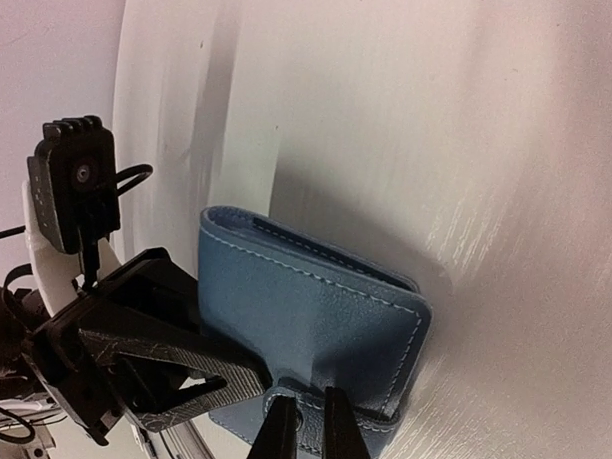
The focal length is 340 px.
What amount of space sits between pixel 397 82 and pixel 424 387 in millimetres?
85

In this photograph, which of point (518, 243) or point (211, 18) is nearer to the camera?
point (518, 243)

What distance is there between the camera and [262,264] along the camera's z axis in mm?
95

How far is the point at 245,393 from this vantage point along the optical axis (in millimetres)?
115

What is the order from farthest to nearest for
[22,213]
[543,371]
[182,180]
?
1. [22,213]
2. [182,180]
3. [543,371]

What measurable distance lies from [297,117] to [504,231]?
0.256ft

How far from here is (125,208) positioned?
399mm

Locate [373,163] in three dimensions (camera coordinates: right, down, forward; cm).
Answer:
(1.9, -1.8, 9.4)

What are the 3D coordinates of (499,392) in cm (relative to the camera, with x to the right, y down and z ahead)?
(4.8, 4.0, 6.9)

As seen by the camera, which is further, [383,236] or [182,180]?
[182,180]

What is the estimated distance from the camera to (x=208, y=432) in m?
0.27

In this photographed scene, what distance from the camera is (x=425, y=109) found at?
0.256 ft

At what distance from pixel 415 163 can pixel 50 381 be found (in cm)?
16.7

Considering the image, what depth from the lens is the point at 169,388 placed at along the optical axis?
5.38 inches

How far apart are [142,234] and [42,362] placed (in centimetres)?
23.4

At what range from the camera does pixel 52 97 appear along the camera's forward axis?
37.3cm

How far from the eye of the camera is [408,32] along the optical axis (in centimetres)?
7.7

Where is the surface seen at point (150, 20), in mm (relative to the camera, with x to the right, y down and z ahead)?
(-147, -199, 262)

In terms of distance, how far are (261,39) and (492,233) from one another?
0.12m

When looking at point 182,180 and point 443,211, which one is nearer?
point 443,211

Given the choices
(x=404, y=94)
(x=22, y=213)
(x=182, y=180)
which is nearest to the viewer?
(x=404, y=94)

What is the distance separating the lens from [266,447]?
0.07 metres

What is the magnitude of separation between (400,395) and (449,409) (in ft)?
0.05
